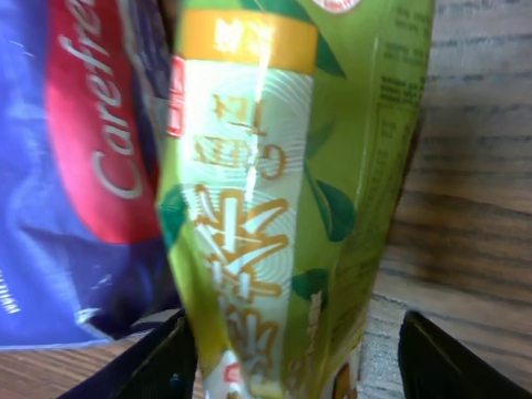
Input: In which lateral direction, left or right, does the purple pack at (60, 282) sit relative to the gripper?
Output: Left
